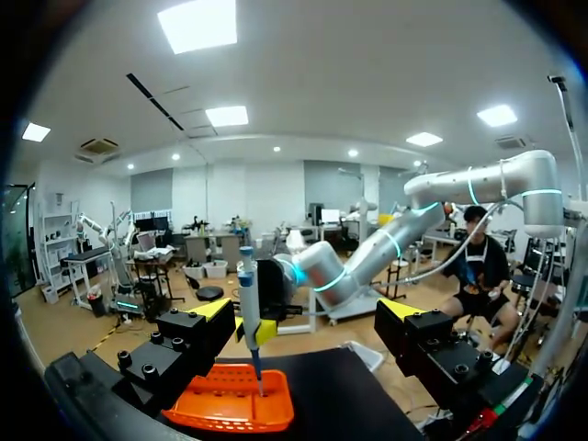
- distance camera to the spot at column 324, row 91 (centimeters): 197
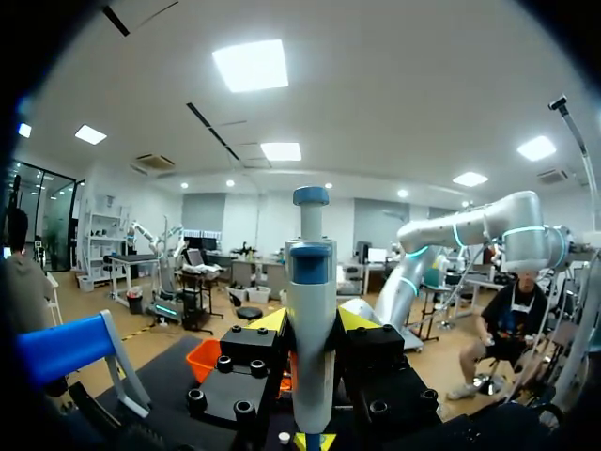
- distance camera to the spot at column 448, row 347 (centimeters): 173
